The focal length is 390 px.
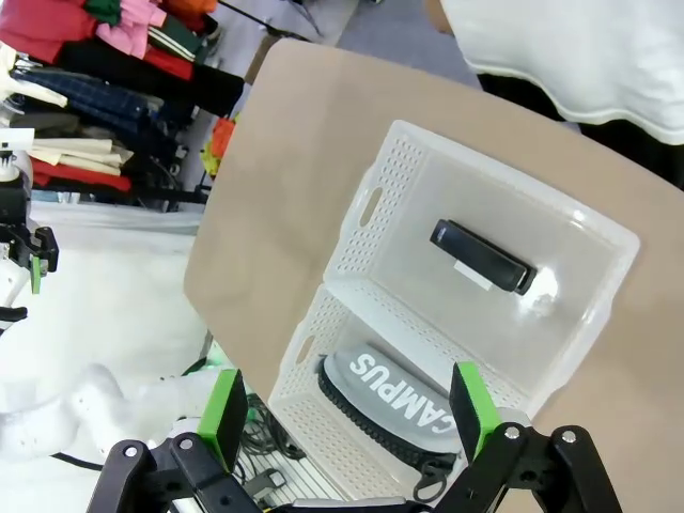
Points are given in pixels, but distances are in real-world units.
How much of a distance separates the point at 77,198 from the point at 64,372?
3.082 feet

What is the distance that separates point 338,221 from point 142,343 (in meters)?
1.74

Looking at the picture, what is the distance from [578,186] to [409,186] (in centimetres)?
20.7

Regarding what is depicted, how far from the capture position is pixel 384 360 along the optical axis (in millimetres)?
481

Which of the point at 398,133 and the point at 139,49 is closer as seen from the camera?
the point at 398,133

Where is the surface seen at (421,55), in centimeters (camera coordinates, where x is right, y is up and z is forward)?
(32.1, 85.7, 142.4)

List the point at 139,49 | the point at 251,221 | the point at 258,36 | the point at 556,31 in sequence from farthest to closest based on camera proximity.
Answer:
1. the point at 258,36
2. the point at 139,49
3. the point at 251,221
4. the point at 556,31

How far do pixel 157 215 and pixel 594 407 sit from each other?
226.8 cm

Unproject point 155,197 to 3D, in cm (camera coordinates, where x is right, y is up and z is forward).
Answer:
(-106.6, 37.1, 200.2)

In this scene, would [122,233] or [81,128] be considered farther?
[122,233]

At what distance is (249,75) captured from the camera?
1.89 m

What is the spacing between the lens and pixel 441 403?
1.403ft

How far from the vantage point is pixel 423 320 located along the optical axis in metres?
0.46

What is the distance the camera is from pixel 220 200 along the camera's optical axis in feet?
2.48

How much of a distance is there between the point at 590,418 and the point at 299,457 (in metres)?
0.63

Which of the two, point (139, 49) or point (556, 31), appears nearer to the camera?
point (556, 31)

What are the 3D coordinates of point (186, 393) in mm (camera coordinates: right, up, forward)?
(-356, -296, 795)

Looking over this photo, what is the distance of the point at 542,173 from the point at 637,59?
17.0 cm

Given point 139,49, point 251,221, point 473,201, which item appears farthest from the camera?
point 139,49

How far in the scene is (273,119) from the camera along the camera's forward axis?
0.66 metres

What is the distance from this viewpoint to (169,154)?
106.92 inches

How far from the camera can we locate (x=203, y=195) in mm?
2172

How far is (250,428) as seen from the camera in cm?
83.8
